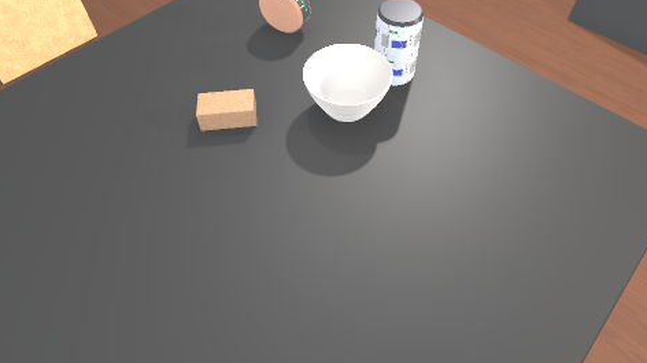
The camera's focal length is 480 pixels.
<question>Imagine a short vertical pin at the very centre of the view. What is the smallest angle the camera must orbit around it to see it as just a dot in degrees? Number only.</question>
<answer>34</answer>
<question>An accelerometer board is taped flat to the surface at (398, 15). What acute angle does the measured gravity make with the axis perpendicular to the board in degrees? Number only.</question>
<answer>2</answer>
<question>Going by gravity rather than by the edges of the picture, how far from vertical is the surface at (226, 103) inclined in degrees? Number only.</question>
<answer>90</answer>
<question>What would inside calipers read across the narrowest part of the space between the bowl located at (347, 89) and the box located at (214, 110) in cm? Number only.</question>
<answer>7.9</answer>
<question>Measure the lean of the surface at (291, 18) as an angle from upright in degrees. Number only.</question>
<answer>0</answer>
